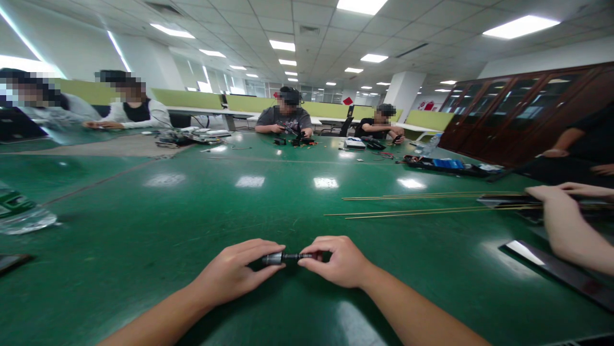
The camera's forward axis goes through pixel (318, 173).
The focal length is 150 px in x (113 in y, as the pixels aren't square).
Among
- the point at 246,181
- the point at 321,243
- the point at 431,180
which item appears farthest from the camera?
the point at 431,180

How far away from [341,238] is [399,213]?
0.303 metres

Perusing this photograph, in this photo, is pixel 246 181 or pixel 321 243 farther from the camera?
pixel 246 181

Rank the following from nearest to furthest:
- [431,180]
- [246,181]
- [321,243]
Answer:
[321,243] < [246,181] < [431,180]

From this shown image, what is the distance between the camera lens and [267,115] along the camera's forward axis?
1448mm

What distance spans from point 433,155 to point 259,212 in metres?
1.282

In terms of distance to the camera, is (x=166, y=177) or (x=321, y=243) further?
(x=166, y=177)

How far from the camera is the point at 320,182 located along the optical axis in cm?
63.7

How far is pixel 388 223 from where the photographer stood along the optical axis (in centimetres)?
43.7

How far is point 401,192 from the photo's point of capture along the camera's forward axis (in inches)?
24.26

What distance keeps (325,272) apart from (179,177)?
70.8 centimetres

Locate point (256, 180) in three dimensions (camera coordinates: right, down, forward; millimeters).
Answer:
(-253, 39, 604)

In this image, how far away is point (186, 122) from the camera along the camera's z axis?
103.57 inches

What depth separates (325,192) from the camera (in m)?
0.565

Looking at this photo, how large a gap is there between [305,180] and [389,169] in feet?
1.631

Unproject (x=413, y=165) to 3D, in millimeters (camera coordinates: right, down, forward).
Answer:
(584, -70, 918)

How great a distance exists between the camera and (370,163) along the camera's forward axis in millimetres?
903

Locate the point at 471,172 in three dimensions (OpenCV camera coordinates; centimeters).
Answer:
(87.3, -0.7, 84.9)

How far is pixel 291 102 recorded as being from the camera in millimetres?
1482

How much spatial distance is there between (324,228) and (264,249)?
196 millimetres

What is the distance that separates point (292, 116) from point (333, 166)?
42.33 inches

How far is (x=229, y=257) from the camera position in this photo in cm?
21.8

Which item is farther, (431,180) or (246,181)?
(431,180)
